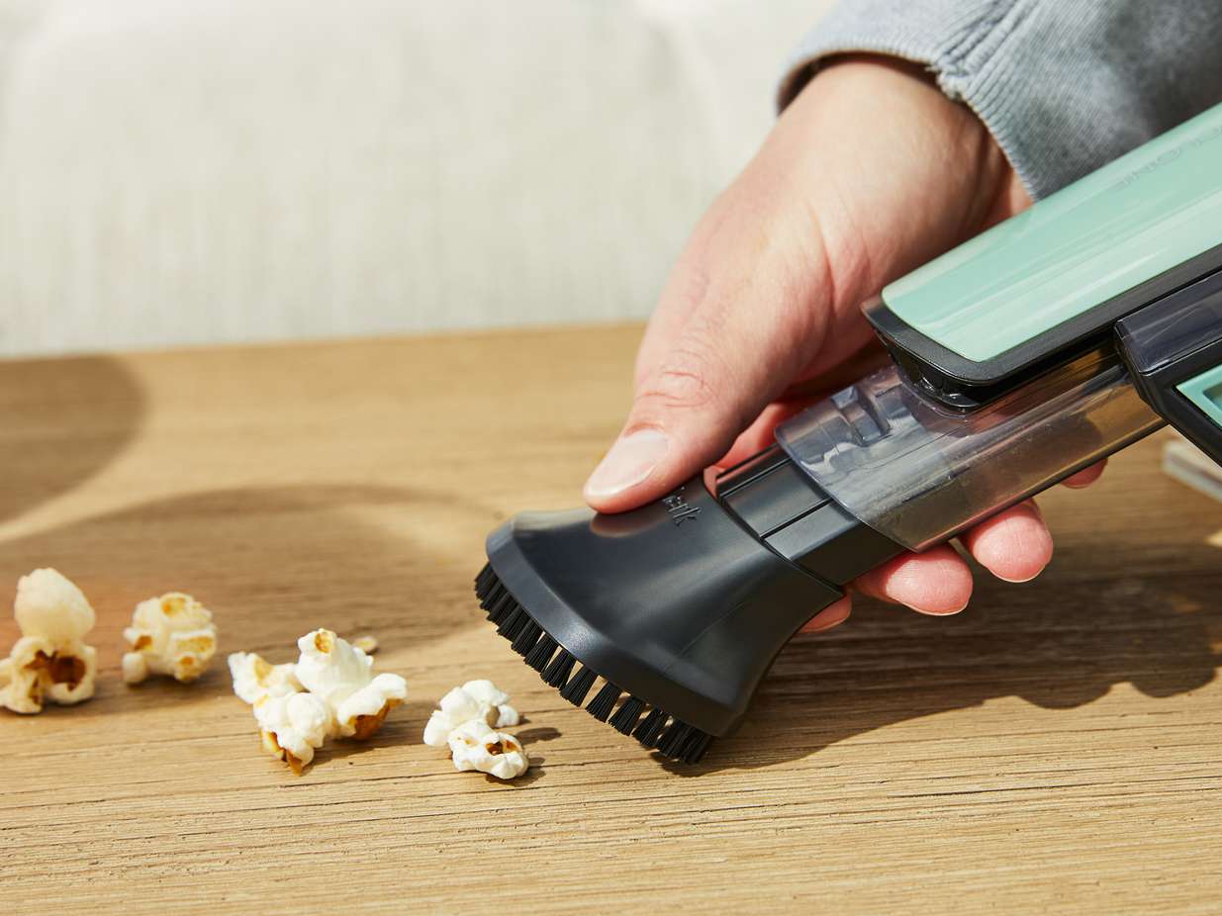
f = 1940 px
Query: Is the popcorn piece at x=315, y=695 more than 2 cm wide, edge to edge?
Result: yep
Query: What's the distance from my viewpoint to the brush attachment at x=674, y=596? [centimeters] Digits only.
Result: 35.7
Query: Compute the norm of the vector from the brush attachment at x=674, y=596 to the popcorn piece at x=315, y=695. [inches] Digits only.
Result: 2.8
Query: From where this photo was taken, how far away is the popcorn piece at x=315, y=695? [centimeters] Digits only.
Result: 36.6
